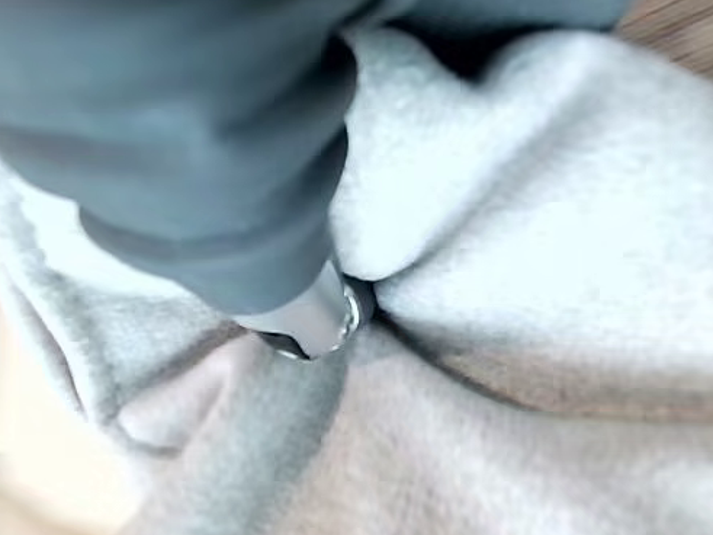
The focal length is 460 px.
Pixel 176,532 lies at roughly 7.5 cm from the camera.
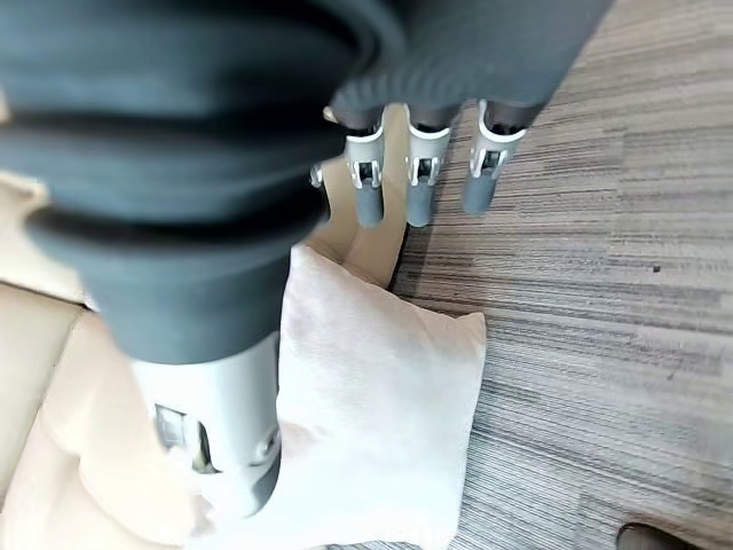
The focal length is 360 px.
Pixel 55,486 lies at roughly 65.4 cm from the camera.
